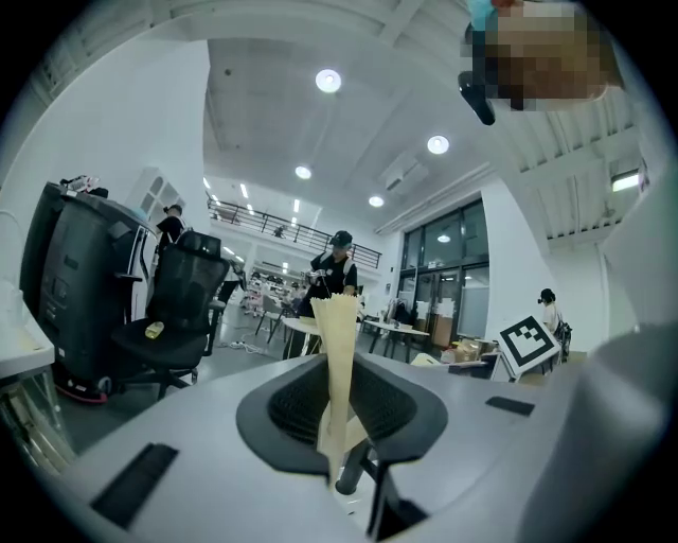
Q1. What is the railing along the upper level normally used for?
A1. It keeps people from falling off the edge of the upper floor.

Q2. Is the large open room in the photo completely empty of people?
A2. No

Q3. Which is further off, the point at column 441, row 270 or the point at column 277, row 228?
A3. The point at column 277, row 228

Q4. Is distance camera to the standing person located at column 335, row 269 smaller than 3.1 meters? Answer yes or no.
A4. Yes

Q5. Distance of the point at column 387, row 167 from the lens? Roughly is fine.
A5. 4.8 meters

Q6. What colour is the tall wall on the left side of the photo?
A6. White

